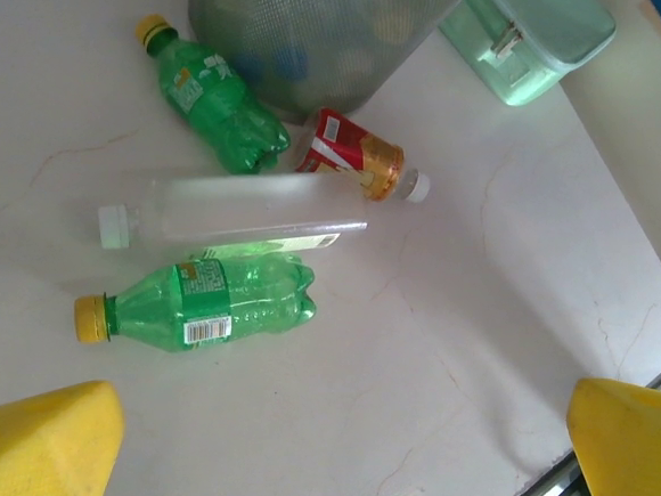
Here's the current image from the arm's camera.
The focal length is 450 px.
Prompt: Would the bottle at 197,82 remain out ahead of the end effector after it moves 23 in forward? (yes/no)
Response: No

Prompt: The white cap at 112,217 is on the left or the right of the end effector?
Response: left

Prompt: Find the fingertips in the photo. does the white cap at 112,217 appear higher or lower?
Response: Higher

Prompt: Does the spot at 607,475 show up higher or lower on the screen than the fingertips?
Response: Lower

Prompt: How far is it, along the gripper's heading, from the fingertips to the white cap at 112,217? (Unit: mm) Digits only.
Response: 211

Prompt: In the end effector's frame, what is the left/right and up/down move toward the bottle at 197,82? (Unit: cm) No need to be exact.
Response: 12 left and 3 up

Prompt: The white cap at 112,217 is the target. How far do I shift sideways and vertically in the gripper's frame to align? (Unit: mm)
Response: 157 left and 49 down

